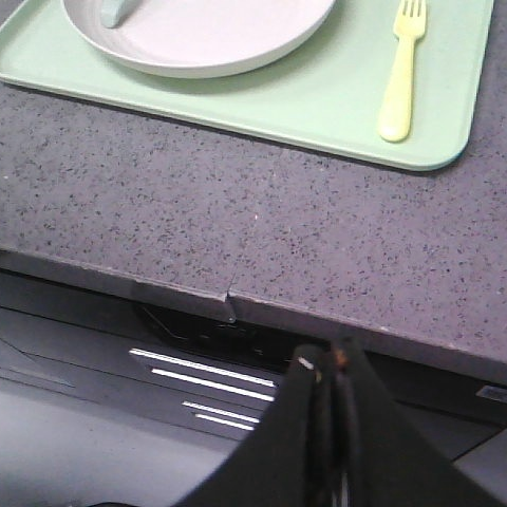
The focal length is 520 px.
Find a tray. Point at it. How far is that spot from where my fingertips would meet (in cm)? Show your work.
Where the fingertips would meet: pixel (332, 383), depth ≈ 11.7 cm
Tray: pixel (314, 99), depth ≈ 39.2 cm
Ahead = object depth − fingertip depth = 39.2 − 11.7 = 27.5 cm
Right of the fingertips ≈ -0.6 cm
Down from the fingertips ≈ -13.8 cm
Straight-line distance = √(ahead² + right² + down²) = √(27.5² + (-0.6)² + (-13.8)²) = 30.8 cm
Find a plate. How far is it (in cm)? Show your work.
Location: (170, 37)
Edges: (85, 39), (306, 39)
Size in the image = 306 − 85 = 221 px
True size ≈ 16.4 cm
Depth = focal length × true size / size in the image = 520 × 16.4 / 221 = 38.6 cm
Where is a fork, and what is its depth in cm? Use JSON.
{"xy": [410, 20], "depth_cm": 43.1}
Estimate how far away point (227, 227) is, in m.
0.339
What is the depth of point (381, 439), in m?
0.076
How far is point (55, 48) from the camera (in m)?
0.417
